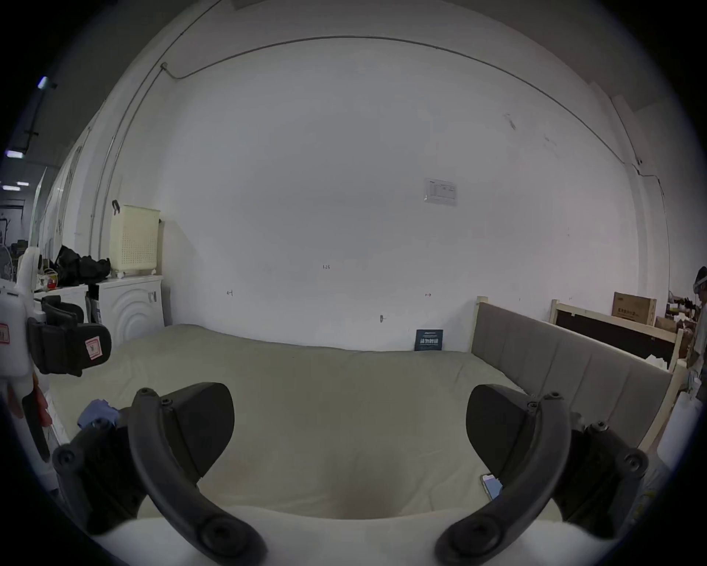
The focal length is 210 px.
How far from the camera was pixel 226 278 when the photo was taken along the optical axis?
1198 mm

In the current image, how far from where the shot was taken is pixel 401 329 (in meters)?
1.213

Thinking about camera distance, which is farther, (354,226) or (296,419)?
(354,226)

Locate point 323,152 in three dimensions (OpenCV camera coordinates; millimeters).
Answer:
(-183, -812, 1125)

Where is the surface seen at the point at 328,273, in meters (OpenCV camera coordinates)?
(-0.144, -0.058, 1.190)

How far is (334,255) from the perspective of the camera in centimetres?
118.2

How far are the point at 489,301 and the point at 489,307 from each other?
0.237 meters

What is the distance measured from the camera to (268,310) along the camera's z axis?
3.968 ft

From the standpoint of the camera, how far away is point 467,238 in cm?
116.5

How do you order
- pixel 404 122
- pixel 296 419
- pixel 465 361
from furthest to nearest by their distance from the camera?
pixel 404 122 → pixel 465 361 → pixel 296 419

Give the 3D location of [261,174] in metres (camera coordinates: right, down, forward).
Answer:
(-0.585, -0.693, 1.137)

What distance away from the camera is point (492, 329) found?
3.044 feet

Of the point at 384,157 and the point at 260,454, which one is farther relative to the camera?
the point at 384,157

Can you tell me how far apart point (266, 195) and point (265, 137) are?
17.78 inches

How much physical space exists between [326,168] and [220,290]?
1036 millimetres

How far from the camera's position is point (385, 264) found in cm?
118.4

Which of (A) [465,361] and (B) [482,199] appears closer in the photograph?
(A) [465,361]

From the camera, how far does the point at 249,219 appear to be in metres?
1.165

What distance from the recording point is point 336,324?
3.975ft

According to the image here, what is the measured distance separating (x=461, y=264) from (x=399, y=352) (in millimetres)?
650

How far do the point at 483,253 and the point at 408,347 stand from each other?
0.770 meters

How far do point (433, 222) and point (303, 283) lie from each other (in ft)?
2.793

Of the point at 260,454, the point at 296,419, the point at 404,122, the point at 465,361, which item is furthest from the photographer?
the point at 404,122
